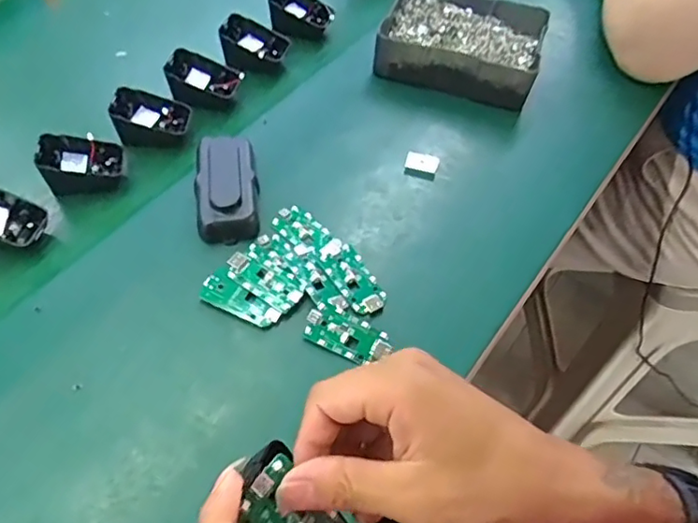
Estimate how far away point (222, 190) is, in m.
0.477
